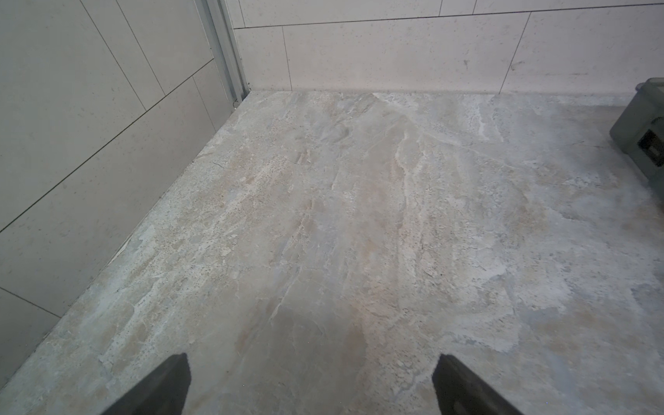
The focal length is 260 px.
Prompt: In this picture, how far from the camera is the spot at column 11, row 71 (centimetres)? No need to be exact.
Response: around 18cm

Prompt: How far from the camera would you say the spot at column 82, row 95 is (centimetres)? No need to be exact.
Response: around 22cm

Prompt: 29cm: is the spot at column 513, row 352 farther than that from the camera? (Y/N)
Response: N

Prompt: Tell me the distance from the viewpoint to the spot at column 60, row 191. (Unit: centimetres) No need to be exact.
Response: around 21cm

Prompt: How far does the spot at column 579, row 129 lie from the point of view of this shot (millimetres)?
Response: around 293mm

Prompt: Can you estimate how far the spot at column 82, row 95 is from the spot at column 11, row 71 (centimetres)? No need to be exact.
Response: around 5cm

